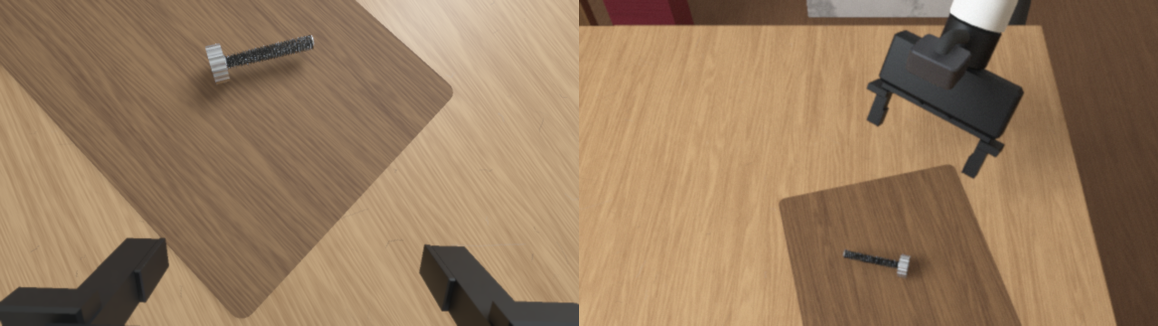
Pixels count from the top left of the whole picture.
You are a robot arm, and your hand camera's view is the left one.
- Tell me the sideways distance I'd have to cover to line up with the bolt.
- 1.1 inches left.
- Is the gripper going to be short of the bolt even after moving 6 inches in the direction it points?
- No.
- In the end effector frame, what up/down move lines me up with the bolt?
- 3.2 inches up.
